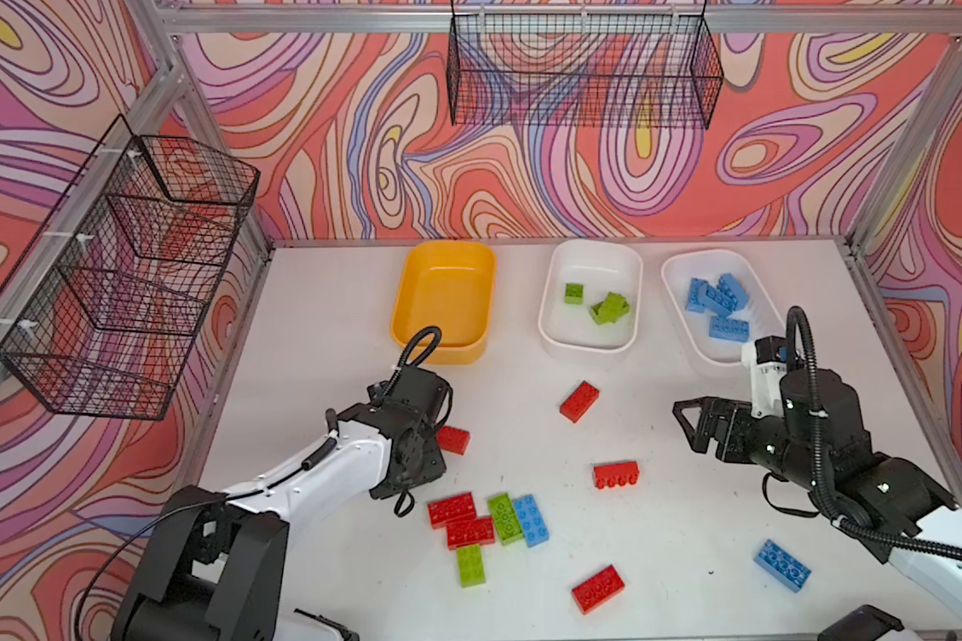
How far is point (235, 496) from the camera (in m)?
0.472
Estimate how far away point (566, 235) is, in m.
1.284
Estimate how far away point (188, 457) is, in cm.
99.3
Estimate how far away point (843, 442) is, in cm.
58.4
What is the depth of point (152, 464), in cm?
92.3
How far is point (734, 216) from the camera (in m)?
1.257
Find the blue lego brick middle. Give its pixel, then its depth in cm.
(726, 329), 108.5 cm
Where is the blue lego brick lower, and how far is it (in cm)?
(724, 300), 111.6 cm
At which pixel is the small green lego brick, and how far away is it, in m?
(615, 306), 1.089 m
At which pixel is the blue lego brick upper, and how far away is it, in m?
(700, 295), 1.114 m
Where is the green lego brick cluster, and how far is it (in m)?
(508, 523), 0.862 m
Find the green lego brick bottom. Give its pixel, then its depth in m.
(470, 559), 0.833 m
